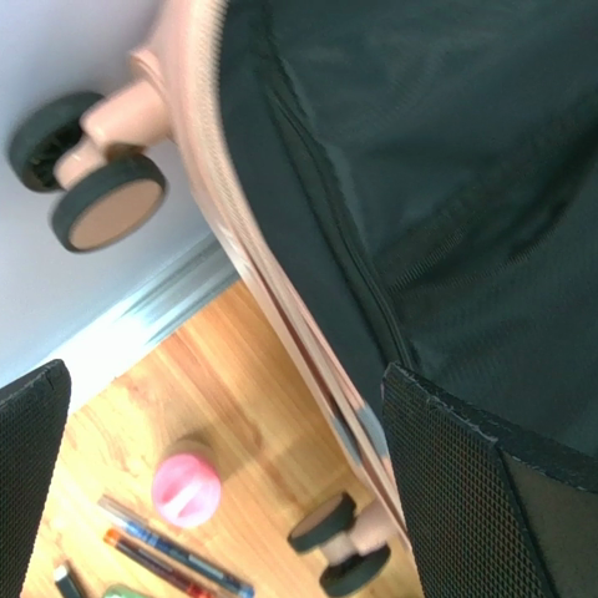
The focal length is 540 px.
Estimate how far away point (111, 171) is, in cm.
21.2
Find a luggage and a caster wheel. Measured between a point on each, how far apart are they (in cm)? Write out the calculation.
Luggage: pixel (469, 161), depth: about 25.9 cm
Caster wheel: pixel (333, 517), depth: about 35.0 cm
Gap in the image plane: about 21.4 cm
Depth gap = 35.0 - 25.9 = 9.1 cm
Total distance = sqrt(gap in the image plane^2 + depth gap^2) = sqrt(21.4^2 + 9.1^2) = 23.3 cm
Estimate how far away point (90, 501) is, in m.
0.42
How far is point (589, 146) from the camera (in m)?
0.28
